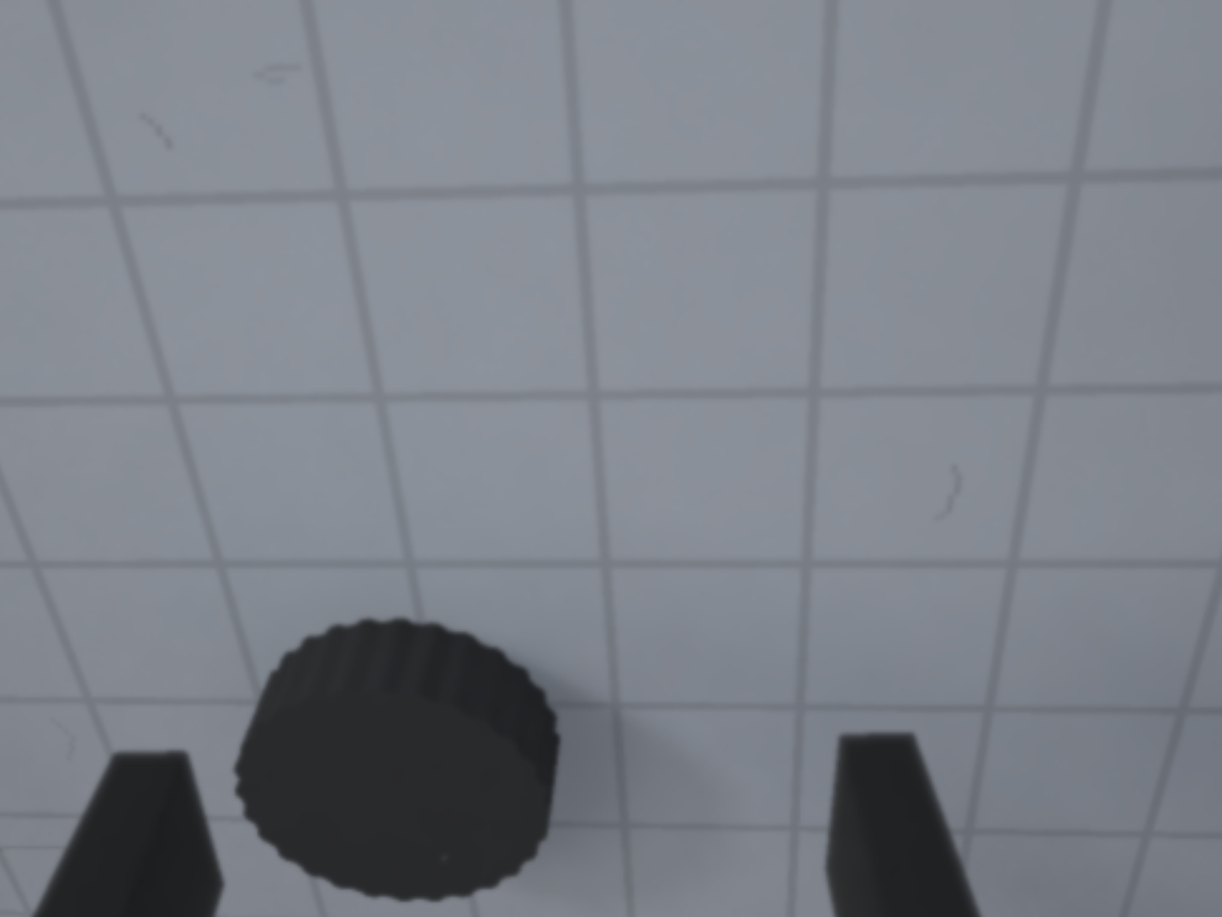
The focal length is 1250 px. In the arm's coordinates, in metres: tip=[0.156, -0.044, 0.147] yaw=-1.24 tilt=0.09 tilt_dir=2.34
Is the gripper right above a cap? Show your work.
Cap: at (400, 761)
Going straight down, the gripper lands at: (565, 519)
Offset right in the picture ≈ -0.024 m
Offset up in the picture ≈ -0.033 m
Picture right, in the arm's axes = (cos(yaw), sin(yaw)) = (cos(-1.24), sin(-1.24)) = (0.325, -0.946)
Picture up, in the arm's axes = (-sin(yaw), cos(yaw)) = (0.946, 0.325)
Move = offset right × picture right + offset up × picture up = -0.024 × (0.325, -0.946) + (-0.033) × (0.946, 0.325) = (-0.039, 0.012) m
Target = tip + move = (0.156, -0.044) + (-0.039, 0.012) = (0.117, -0.032) m
Length of the move = √((-0.039)² + 0.012²) = 0.041 m
Lined up (within 0.02 m)? 0.041 ≥ 0.02, so no
